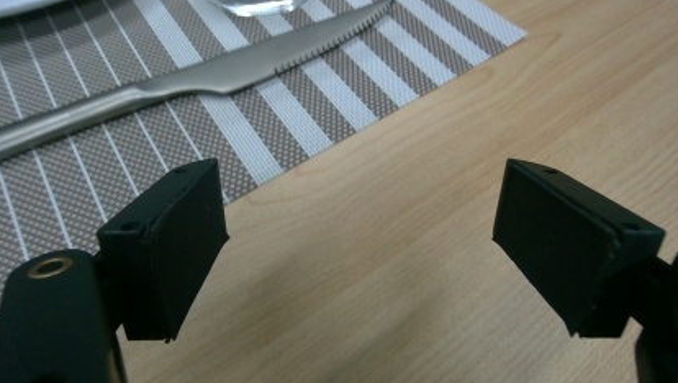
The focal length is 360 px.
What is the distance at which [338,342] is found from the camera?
0.360 ft

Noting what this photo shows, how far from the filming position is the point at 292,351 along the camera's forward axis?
0.354 feet

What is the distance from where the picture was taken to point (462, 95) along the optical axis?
15.8 centimetres

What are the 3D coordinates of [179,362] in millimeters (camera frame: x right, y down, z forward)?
(-48, 51, 105)

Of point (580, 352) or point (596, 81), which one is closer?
point (580, 352)

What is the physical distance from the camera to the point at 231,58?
15.4 centimetres

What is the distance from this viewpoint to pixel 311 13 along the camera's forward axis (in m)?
0.177

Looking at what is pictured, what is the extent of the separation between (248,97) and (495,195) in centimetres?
10.8

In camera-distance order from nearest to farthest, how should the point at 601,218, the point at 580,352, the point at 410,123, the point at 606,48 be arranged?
the point at 601,218 < the point at 580,352 < the point at 410,123 < the point at 606,48

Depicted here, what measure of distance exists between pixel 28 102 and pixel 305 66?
0.378 feet

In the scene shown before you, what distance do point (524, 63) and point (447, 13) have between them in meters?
0.046

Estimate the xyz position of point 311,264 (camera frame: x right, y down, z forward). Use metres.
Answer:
(-0.009, 0.025, 0.120)

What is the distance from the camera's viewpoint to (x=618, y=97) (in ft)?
0.533

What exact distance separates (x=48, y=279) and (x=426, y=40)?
170 millimetres

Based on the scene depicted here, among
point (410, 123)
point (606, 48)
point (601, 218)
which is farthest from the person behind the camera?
point (606, 48)

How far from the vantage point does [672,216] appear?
135 millimetres

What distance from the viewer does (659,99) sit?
0.163 m

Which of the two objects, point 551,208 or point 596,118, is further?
point 596,118

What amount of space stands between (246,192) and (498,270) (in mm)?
94

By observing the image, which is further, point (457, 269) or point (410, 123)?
point (410, 123)

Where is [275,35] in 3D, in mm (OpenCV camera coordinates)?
(-30, -75, 170)

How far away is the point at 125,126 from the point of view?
0.142 metres

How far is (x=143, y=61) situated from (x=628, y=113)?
0.219m
